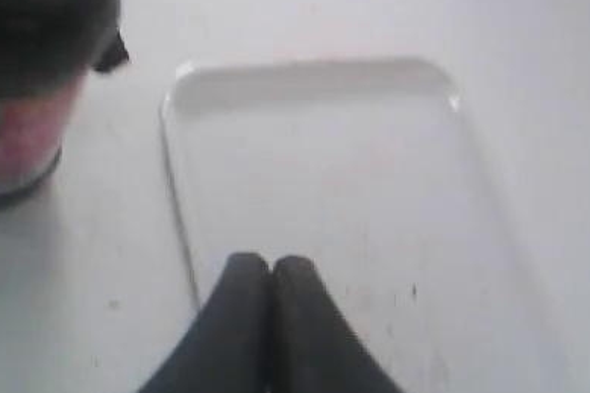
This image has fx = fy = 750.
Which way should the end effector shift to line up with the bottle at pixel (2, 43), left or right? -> Left.
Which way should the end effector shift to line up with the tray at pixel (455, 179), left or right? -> Right.
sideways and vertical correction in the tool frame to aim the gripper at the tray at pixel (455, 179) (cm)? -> 11.2 centimetres to the right / 11.6 centimetres down.
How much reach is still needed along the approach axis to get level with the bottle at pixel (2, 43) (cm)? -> 10.1 centimetres.
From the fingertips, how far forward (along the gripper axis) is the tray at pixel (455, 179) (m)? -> 0.294 metres.
